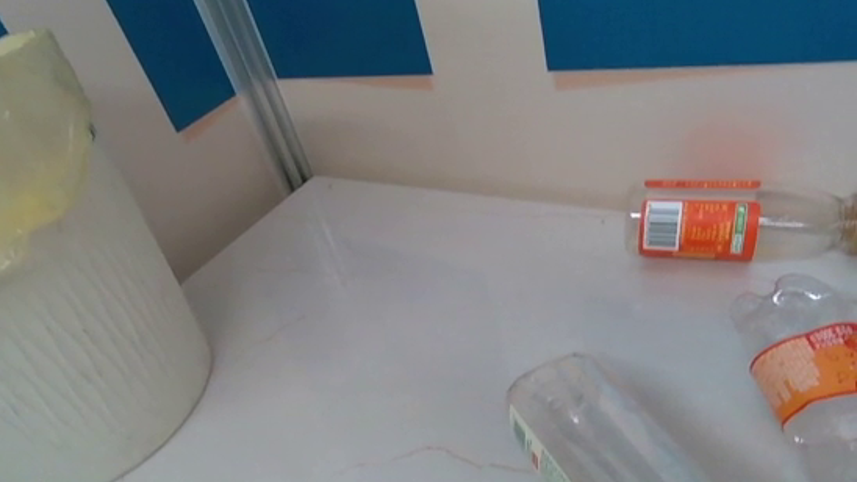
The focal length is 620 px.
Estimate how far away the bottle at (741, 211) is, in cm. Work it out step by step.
Actual size ≈ 5.5 cm
Endpoints: (741, 182), (741, 260)
Apparent size = 260 - 182 = 78 px
Depth = focal length × actual size / apparent size = 620 × 5.5 / 78 = 43.7 cm
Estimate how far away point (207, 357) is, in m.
0.56
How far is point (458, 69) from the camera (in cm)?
58.1
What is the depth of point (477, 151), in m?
0.63
